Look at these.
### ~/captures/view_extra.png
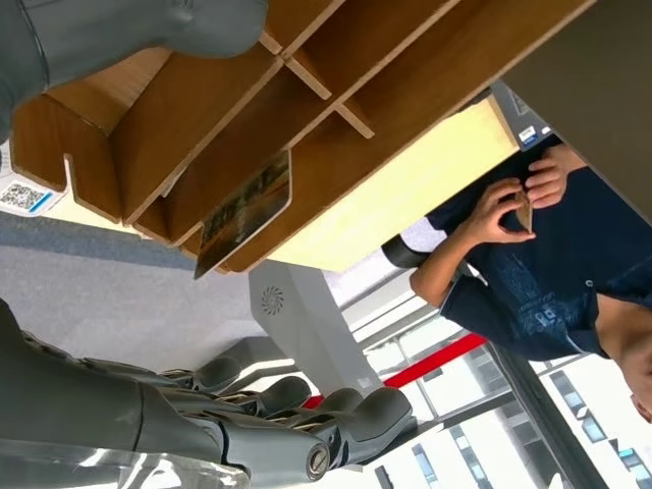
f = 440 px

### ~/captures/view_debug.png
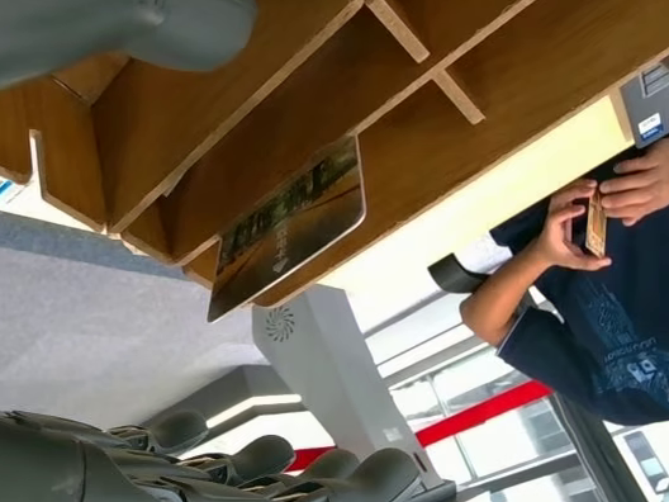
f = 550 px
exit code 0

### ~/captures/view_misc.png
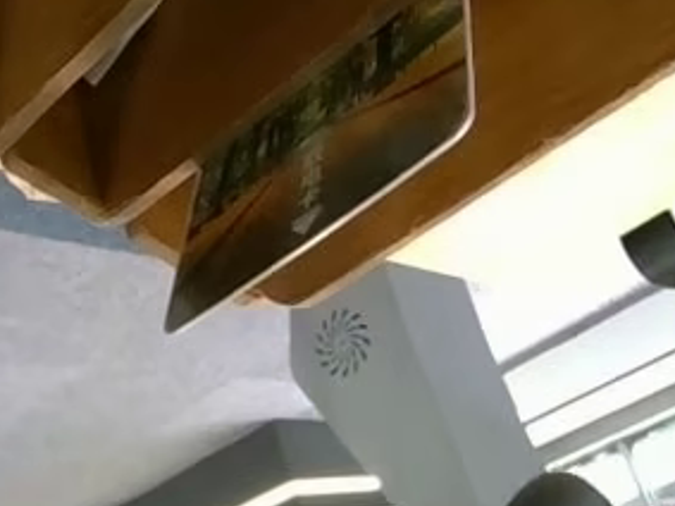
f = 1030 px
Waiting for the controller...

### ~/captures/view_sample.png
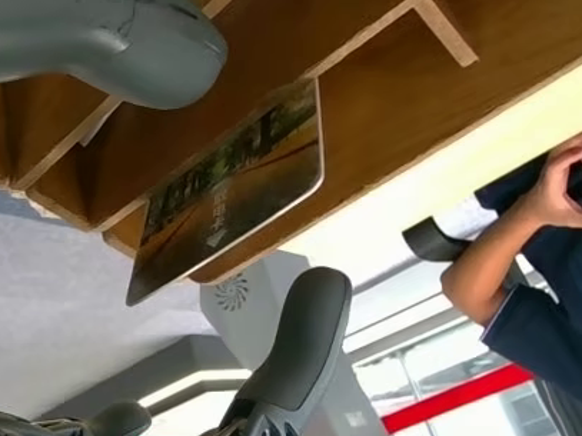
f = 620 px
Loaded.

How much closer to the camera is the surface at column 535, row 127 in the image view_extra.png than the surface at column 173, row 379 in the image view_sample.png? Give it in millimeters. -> 2861 millimetres.
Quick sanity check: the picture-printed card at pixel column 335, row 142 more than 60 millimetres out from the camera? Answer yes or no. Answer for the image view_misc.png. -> Yes.
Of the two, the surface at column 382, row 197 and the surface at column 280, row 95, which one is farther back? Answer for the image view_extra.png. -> The surface at column 382, row 197.
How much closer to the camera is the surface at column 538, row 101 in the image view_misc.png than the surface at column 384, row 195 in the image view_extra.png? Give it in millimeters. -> 354 millimetres.
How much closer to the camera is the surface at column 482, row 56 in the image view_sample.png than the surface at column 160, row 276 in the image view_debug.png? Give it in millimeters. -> 1933 millimetres.
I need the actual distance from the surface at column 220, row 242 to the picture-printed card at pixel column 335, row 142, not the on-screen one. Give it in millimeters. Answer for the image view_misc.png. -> About 21 millimetres.
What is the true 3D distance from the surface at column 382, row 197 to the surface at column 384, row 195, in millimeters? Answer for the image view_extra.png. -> About 3 millimetres.
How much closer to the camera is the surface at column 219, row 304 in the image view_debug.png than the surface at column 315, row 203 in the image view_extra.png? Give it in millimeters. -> 47 millimetres.
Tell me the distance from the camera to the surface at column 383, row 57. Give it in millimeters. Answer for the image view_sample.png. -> About 153 millimetres.
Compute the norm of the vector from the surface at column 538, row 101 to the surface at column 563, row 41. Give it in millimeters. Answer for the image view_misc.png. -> About 9 millimetres.
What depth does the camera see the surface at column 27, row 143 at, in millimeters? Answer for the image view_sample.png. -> About 145 millimetres.
